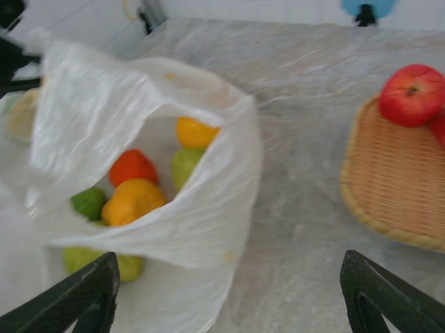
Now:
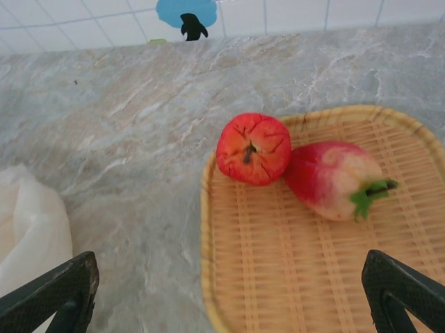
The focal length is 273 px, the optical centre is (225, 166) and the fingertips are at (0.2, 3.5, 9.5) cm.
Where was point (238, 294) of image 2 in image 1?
[367, 189]
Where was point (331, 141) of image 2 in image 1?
out of view
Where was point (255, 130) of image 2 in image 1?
[424, 76]
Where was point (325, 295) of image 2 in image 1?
[442, 210]
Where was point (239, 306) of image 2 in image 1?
[366, 196]
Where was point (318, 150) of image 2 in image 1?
out of view
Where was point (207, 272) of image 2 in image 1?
[348, 167]
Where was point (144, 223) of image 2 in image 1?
[296, 138]
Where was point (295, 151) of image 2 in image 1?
out of view
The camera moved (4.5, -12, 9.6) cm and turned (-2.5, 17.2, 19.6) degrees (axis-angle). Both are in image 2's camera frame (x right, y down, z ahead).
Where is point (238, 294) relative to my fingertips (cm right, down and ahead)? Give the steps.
Match in image 1: (367, 189)
Lens distortion: small
With the camera's turn undone = (367, 189) rotated by (2.5, -17.2, -19.6) degrees = (274, 144)
Shift in y = 144 - 294 = -150 px
Pixels from centre = 144 - 166 = -22 px
Depth = (focal length * move down - pixels from centre * move ahead) / shift = (273 * (-12) - (-22) * 9.6) / (-150) = (-3276 - (-211.2)) / (-150) = -3064.8 / (-150) = 20.4 cm
Right of the camera = (x - centre x) * depth / focal length = (238 - 225) * 20.4 / 273 = 1.0 cm
Down from the camera = (y - centre y) * depth / focal length = (294 - 166) * 20.4 / 273 = 9.6 cm
From the fingertips = (right, down, depth) - fingertips = (1.0, 9.6, 20.4) - (0.2, 3.5, 9.5) = (0.8, 6.1, 10.9) cm
Would closing now pinch that exact spot? no
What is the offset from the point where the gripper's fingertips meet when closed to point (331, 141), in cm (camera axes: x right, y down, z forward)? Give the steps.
Match in image 1: out of view, so can't triangulate
Depth by eye: about 20.8 cm
Right of the camera = (x - centre x) * depth / focal length = (331 - 225) * 20.8 / 273 = 8.1 cm
Down from the camera = (y - centre y) * depth / focal length = (141 - 166) * 20.8 / 273 = -1.9 cm
From the fingertips = (right, down, depth) - fingertips = (8.1, -1.9, 20.8) - (0.2, 3.5, 9.5) = (7.9, -5.4, 11.3) cm
Would closing now pinch that exact spot? no
